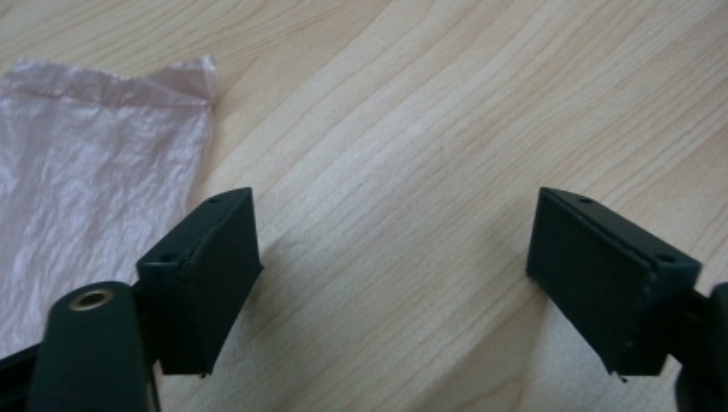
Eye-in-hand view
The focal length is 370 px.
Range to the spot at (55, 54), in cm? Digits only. 14.0
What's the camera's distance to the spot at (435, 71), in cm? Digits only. 12.9
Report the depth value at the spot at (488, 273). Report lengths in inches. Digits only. 3.9
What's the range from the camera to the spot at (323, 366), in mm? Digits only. 91
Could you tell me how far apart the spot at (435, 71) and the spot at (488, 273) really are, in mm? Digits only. 72
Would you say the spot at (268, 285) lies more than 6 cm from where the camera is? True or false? true
